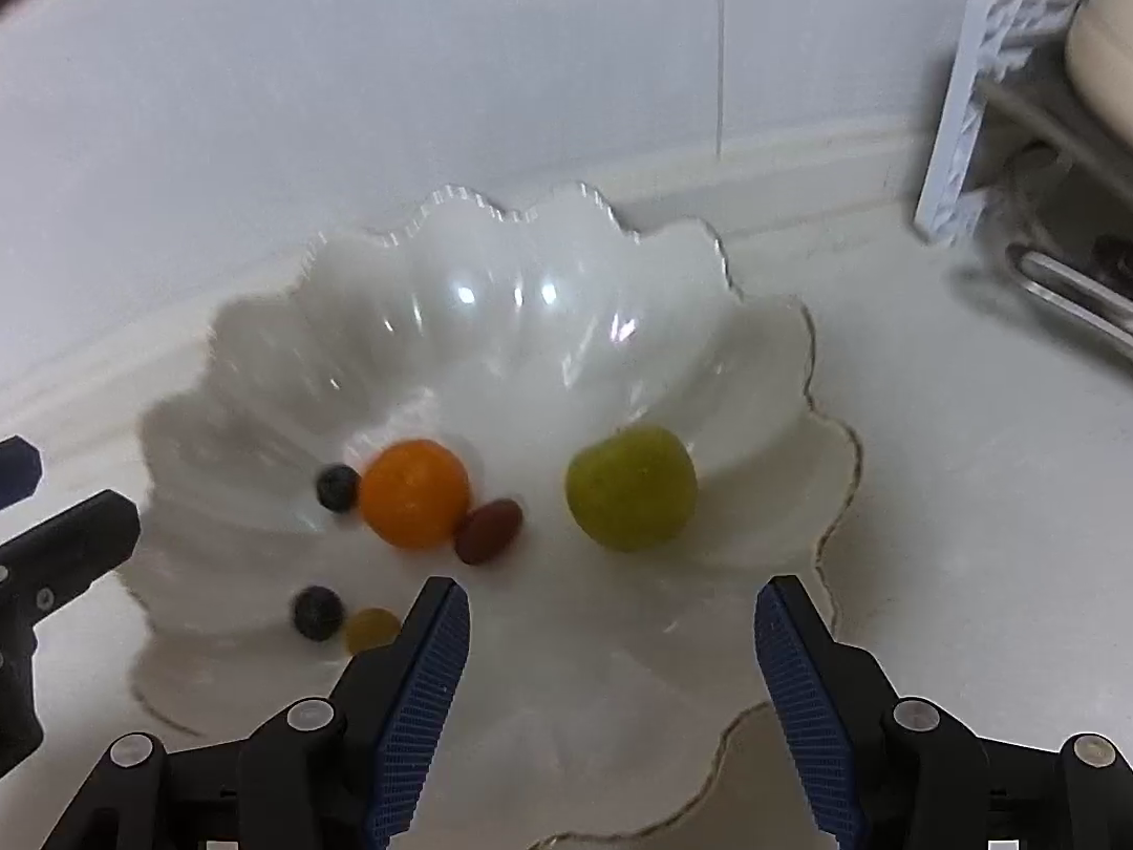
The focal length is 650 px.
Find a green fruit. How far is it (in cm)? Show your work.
Pixel: (632, 489)
Edges: (575, 521), (692, 462)
Apparent span = sqrt((692 - 575)**2 + (521 - 462)**2) = 131 px
Actual span ~ 4.8 cm
Distance from the camera = focal length * actual span / apparent span = 650 * 4.8 / 131 = 23.8 cm
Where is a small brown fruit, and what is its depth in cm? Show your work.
Pixel: (490, 531)
Edges: (460, 559), (516, 502)
Apparent span = sqrt((516 - 460)**2 + (559 - 502)**2) = 80 px
Actual span ~ 3.2 cm
Distance from the camera = focal length * actual span / apparent span = 650 * 3.2 / 80 = 26.0 cm
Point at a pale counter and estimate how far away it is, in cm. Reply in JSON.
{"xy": [1023, 492], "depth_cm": 25.9}
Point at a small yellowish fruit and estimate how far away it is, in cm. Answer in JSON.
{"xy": [372, 629], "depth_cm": 22.1}
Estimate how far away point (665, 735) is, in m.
0.179
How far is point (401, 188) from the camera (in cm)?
29.8
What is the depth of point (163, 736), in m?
0.215
